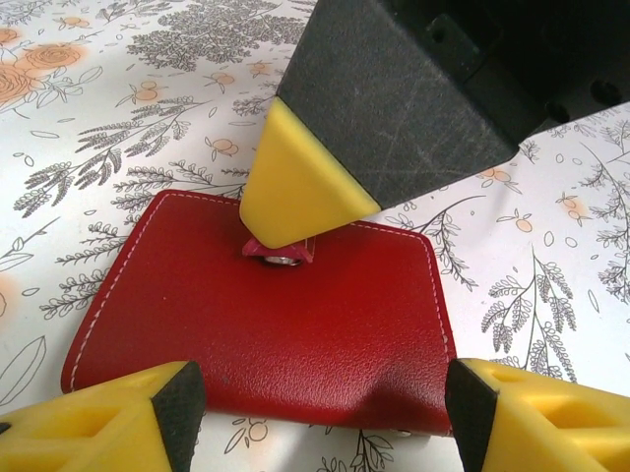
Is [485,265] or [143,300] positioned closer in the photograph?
[143,300]

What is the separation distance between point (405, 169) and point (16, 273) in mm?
131

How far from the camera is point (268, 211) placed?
0.334 feet

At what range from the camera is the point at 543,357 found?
0.137 m

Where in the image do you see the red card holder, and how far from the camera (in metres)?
(295,334), 0.112 metres

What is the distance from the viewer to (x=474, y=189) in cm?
19.7

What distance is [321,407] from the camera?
10.2 cm

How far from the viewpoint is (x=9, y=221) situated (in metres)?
0.141

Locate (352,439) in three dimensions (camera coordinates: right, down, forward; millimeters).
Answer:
(10, 58, 109)

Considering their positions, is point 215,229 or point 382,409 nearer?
point 382,409

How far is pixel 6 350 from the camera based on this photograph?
0.364 ft

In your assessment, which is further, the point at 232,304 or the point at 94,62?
the point at 94,62

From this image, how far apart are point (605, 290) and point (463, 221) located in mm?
66

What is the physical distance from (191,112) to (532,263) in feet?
0.603

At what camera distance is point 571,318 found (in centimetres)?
15.1

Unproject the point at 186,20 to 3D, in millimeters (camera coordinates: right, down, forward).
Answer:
(-98, -162, 283)

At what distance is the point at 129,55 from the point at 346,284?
0.692ft

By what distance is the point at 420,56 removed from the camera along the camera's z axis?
0.083 meters
